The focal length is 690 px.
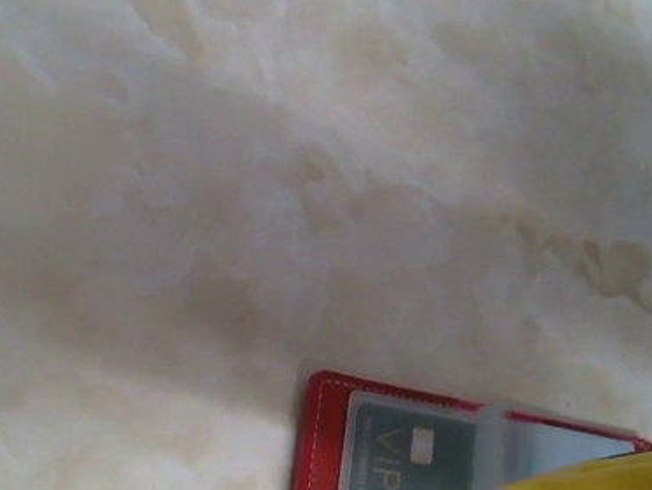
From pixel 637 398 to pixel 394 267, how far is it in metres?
0.128

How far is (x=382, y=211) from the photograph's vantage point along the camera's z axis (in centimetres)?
24.2

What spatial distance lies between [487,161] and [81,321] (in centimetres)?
16.5

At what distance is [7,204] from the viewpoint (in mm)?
177

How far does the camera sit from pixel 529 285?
0.896ft

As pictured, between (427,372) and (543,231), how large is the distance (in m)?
0.080

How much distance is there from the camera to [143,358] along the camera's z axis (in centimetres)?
19.0

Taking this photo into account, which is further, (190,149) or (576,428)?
(576,428)

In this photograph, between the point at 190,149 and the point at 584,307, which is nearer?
the point at 190,149

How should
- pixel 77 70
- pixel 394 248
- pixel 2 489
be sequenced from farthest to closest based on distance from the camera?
pixel 394 248, pixel 77 70, pixel 2 489

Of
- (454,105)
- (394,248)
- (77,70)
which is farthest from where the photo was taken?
(454,105)

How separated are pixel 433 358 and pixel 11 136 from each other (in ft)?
0.508

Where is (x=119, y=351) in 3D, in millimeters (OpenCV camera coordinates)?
(-58, 30, 187)

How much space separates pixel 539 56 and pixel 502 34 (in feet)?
0.066

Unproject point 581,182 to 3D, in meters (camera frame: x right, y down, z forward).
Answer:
(0.103, -0.025, 0.298)

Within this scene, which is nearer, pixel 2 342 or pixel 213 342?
pixel 2 342

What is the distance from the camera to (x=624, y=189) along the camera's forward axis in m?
0.311

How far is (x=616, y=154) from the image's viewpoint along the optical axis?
1.024 feet

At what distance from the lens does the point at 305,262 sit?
22.3 centimetres

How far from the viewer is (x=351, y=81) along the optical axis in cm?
24.4

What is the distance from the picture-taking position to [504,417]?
0.251 metres

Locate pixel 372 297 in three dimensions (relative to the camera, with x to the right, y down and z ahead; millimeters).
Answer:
(15, 18, 234)

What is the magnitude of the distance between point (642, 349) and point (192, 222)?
0.202m
